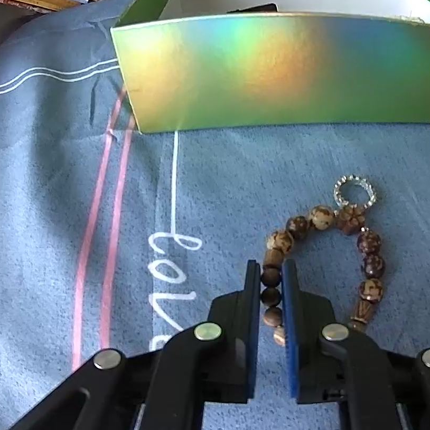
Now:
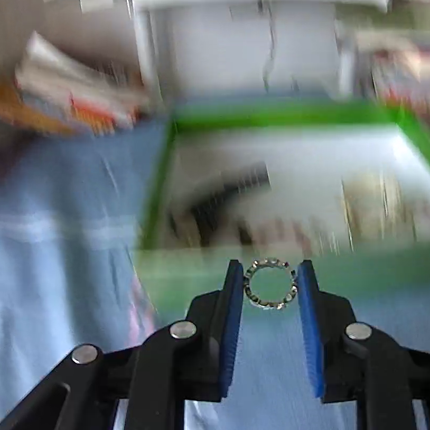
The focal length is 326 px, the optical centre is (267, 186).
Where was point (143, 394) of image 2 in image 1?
on the gripper
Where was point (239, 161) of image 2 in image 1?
[244, 5]
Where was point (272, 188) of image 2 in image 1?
hidden
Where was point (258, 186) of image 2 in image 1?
hidden
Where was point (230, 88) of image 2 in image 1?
out of view
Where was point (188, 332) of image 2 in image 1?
on the gripper
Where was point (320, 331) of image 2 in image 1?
on the gripper
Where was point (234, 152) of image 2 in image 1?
out of view
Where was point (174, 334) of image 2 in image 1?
on the gripper
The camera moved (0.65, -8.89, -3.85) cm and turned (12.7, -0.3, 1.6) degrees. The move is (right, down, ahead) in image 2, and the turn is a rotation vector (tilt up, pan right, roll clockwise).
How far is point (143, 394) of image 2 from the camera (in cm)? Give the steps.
In image 1: it moves with the camera, so can't triangulate
Depth by eye: about 5.2 cm
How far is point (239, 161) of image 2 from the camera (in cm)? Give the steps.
In image 1: (244, 5)
Lens distortion: too large to triangulate
Depth by eye: about 37.5 cm
